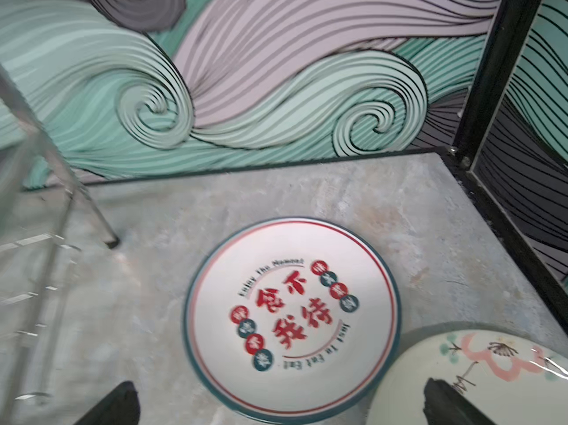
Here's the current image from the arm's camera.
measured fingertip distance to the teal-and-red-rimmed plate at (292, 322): 0.19 m.
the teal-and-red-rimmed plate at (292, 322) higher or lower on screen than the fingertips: Higher.
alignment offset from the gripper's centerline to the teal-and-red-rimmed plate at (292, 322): Right 0.01 m and down 0.11 m.
